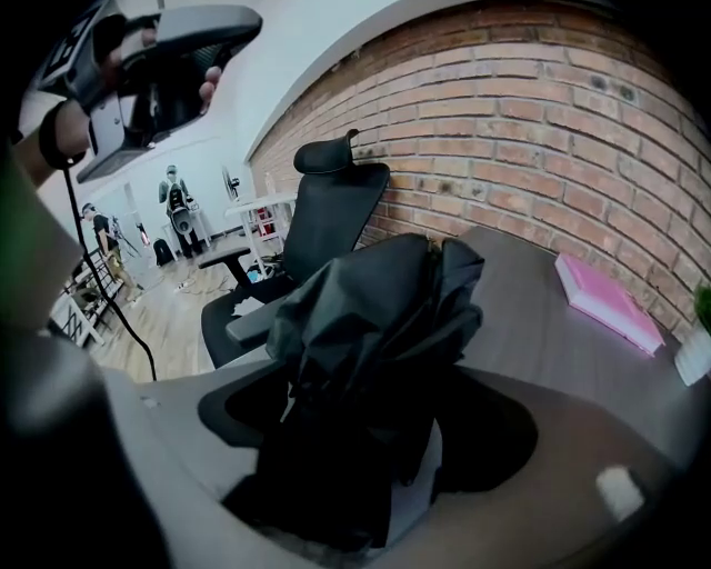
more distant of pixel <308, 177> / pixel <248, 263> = pixel <248, 263>
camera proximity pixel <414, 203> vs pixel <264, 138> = pixel <414, 203>
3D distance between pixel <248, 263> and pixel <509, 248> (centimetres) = 226.4
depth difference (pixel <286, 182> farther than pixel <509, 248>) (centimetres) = 117.4
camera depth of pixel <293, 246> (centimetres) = 78.1
